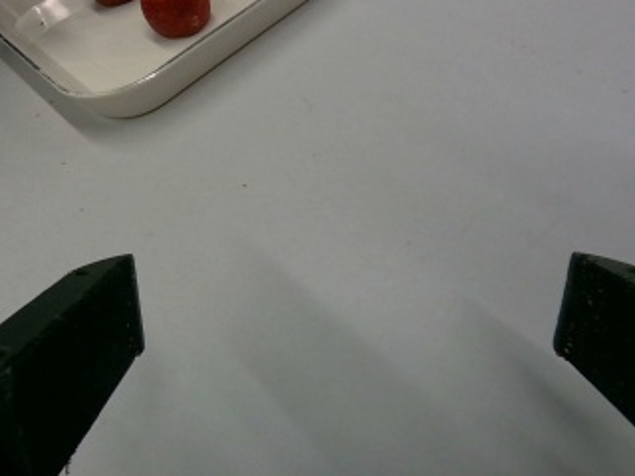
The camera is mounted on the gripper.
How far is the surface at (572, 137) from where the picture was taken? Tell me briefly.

I'd estimate 0.147 metres.

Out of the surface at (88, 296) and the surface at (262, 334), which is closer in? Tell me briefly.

The surface at (88, 296), it seems.

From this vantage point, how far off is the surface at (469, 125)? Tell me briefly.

Its depth is about 0.156 metres.

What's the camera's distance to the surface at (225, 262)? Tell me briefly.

I'd say 0.138 metres.

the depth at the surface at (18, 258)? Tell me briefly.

0.150 metres or so.

